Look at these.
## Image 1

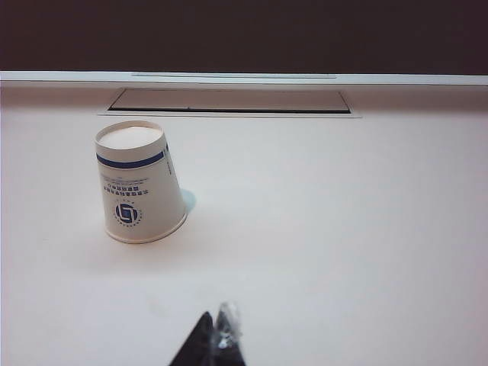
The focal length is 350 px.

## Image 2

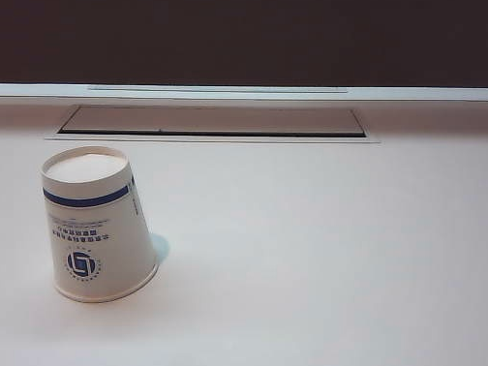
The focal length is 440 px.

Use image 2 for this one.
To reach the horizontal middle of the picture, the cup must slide right.
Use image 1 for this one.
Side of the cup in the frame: left.
